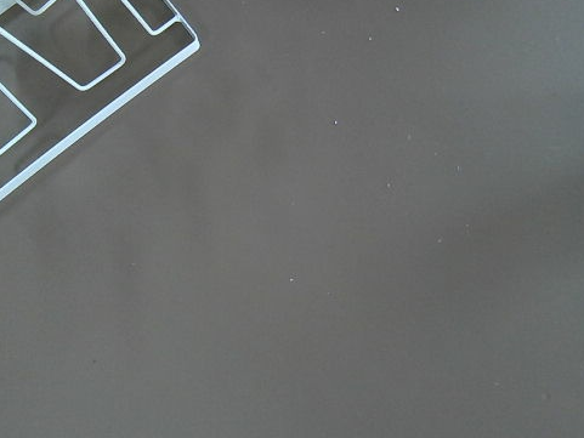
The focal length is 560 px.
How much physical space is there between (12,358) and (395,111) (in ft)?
1.18

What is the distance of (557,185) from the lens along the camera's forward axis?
457mm

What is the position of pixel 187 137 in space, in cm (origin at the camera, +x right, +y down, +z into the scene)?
(-8.5, -6.6, 45.8)

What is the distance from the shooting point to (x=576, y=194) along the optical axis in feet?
1.50

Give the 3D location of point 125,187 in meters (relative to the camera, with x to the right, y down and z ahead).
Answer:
(-0.133, -0.025, 0.452)

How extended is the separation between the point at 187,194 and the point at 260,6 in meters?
0.17

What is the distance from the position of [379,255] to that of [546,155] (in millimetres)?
160

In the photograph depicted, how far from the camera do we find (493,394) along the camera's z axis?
1.431 feet

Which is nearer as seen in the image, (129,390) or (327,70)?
(129,390)

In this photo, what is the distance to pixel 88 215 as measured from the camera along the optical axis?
44.9cm

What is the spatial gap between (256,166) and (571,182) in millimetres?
254

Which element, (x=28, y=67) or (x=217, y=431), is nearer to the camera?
(x=217, y=431)

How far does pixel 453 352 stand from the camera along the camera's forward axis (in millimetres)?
440

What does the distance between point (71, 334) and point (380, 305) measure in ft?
0.79

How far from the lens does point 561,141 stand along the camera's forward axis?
46.1 cm

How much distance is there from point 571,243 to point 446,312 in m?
0.12

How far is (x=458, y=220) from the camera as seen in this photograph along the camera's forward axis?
453 millimetres

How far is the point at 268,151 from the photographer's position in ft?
1.50

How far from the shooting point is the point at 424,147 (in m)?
0.46

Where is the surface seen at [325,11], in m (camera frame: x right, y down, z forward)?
(0.028, -0.174, 0.472)

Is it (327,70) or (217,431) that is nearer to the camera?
(217,431)
